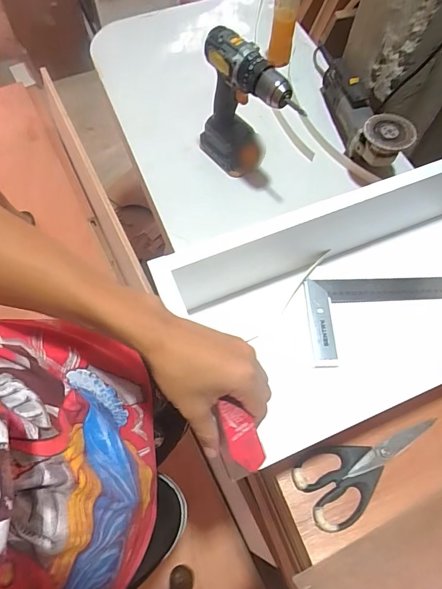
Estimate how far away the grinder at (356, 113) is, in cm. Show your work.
Edge pixels: (322, 75), (408, 149)
True size across the line of sight ≈ 22.5 cm
Apparent size = √((408 - 322)² + (149 - 75)²) = 113 px
Focal length ≈ 380 px
Depth = focal length · true size / apparent size = 380 · 22.5 / 113 = 75.7 cm
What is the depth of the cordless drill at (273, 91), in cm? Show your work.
Edge pixels: (235, 31), (236, 178)
True size across the line of sight ≈ 24.8 cm
Apparent size = √((236 - 235)² + (178 - 31)²) = 147 px
Depth = focal length · true size / apparent size = 380 · 24.8 / 147 = 64.1 cm
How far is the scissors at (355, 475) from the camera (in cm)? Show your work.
Edge pixels: (321, 531), (434, 419)
True size across the line of sight ≈ 21.0 cm
Apparent size = √((434 - 321)² + (531 - 419)²) = 159 px
Depth = focal length · true size / apparent size = 380 · 21.0 / 159 = 50.2 cm
